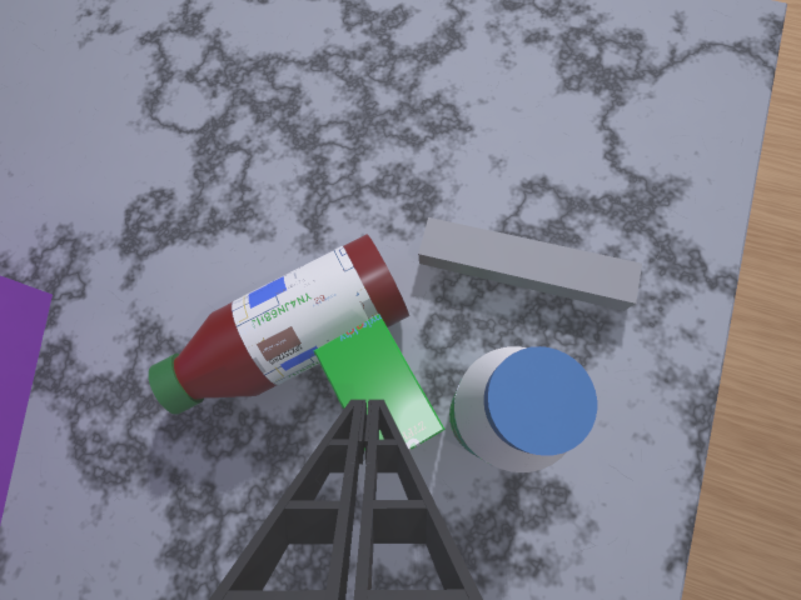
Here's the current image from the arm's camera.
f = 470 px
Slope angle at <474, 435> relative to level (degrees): 71
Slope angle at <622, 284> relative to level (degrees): 0
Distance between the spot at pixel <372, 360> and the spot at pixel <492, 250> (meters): 0.116
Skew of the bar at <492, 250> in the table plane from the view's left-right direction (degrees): 15
